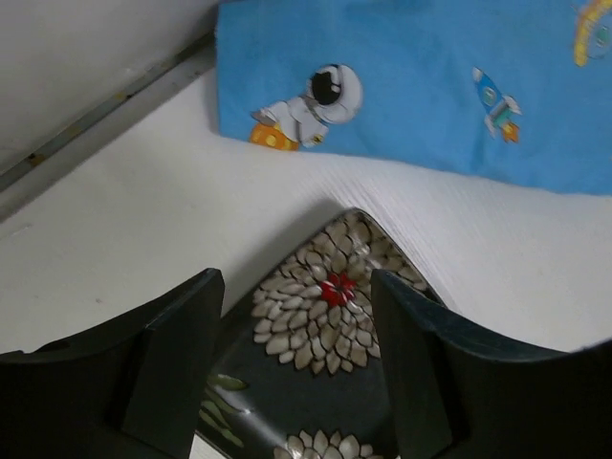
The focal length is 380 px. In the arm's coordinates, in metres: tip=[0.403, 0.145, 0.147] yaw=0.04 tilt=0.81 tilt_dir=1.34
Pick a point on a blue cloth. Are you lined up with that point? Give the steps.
Blue cloth: at (485, 88)
Where the gripper would land if lowered straight down: (254, 237)
Error right in the image ≈ 0.147 m
Error up in the image ≈ 0.098 m
Image right, in the arm's axes = (cos(yaw), sin(yaw)) = (cos(0.04), sin(0.04)) = (0.999, 0.040)
Image up, in the arm's axes = (-sin(yaw), cos(yaw)) = (-0.040, 0.999)
Move = error right · image right + error up · image up = 0.147 · (0.999, 0.040) + 0.098 · (-0.040, 0.999) = (0.143, 0.104) m
Target = tip + move = (0.403, 0.145) + (0.143, 0.104) = (0.546, 0.249) m
Length of the move = √(0.143² + 0.104²) = 0.177 m
Lined up (within 0.02 m)? 0.177 ≥ 0.02, so no
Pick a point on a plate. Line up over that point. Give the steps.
Plate: at (296, 391)
Where the gripper would land if lowered straight down: (254, 237)
Error right in the image ≈ 0.028 m
Error up in the image ≈ -0.122 m
Image right, in the arm's axes = (cos(yaw), sin(yaw)) = (cos(0.04), sin(0.04)) = (0.999, 0.040)
Image up, in the arm's axes = (-sin(yaw), cos(yaw)) = (-0.040, 0.999)
Move = error right · image right + error up · image up = 0.028 · (0.999, 0.040) + (-0.122) · (-0.040, 0.999) = (0.033, -0.121) m
Target = tip + move = (0.403, 0.145) + (0.033, -0.121) = (0.436, 0.024) m
Length of the move = √(0.033² + (-0.121)²) = 0.125 m
Lined up before the move (within 0.02 m)? 0.125 ≥ 0.02, so no
